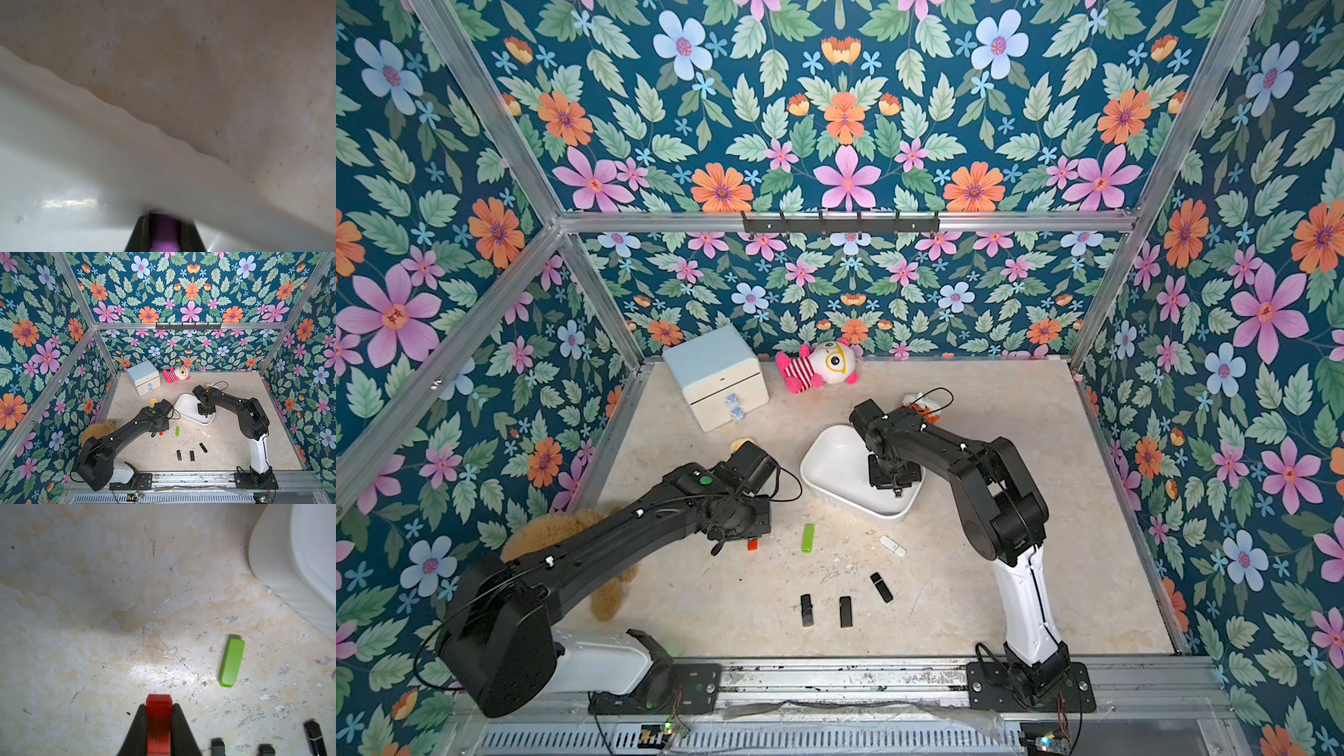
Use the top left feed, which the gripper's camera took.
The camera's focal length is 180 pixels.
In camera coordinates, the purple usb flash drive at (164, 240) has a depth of 0.08 m.
